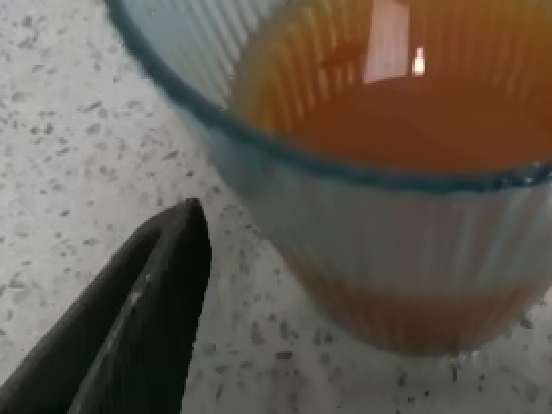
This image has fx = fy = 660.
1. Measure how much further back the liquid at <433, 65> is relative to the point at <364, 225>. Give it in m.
It's 0.058 m deeper.
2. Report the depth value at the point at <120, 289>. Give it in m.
It's 0.101 m away.
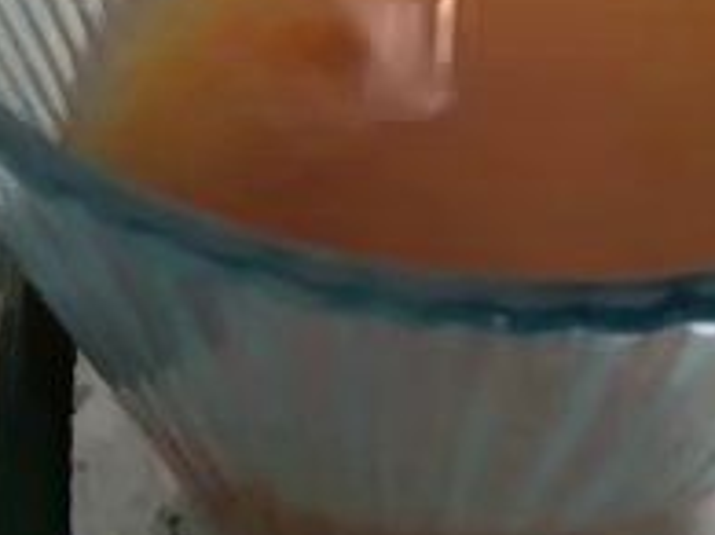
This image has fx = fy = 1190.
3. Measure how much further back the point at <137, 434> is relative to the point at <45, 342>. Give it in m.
It's 0.061 m deeper.
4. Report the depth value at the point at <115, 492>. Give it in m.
It's 0.157 m away.
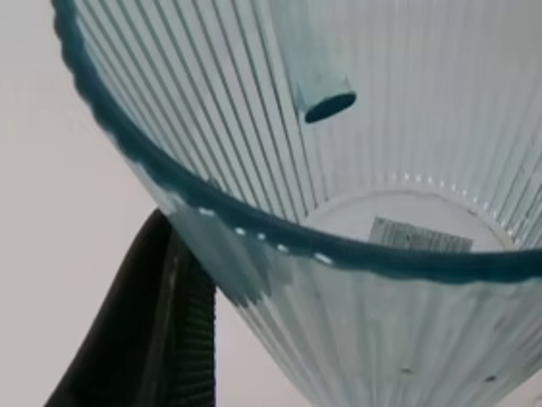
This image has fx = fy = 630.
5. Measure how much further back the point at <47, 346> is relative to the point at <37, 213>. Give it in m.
It's 0.117 m deeper.
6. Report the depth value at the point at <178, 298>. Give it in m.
It's 0.092 m away.
